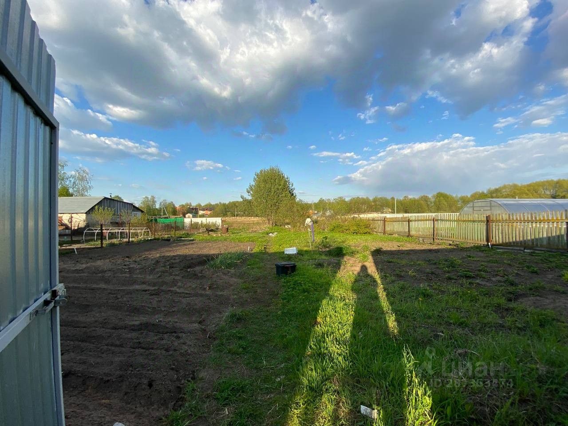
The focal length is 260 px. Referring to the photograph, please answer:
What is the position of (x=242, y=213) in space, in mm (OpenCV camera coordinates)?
(-8198, 130, 50156)

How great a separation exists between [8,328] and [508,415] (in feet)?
9.35

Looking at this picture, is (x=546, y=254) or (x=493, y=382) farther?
(x=546, y=254)

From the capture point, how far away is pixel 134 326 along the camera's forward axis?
12.2 feet

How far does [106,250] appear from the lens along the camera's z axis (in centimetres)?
1273

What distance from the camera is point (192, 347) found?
318 cm

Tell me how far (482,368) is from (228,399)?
7.10 ft

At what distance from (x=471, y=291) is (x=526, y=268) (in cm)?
334

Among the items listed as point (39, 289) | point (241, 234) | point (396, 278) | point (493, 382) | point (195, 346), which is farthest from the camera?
point (241, 234)

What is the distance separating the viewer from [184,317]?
416 centimetres

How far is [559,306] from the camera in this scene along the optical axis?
374 centimetres

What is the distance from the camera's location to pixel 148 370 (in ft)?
8.63

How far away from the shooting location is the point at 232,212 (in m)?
62.6

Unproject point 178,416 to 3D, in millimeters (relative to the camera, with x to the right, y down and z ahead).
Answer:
(-857, 1648, 2078)

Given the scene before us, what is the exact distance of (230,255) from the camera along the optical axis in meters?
8.62

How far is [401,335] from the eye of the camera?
9.84 feet

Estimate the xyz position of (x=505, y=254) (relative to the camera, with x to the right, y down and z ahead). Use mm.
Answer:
(7733, 1435, 8969)

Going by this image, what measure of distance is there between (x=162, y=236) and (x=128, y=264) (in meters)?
12.7

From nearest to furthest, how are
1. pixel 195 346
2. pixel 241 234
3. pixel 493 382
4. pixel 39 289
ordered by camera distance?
pixel 39 289, pixel 493 382, pixel 195 346, pixel 241 234

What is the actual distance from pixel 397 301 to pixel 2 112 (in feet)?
15.7

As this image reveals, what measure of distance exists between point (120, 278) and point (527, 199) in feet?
85.9

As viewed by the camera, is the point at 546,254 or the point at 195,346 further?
the point at 546,254

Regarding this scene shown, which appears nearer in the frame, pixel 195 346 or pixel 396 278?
pixel 195 346
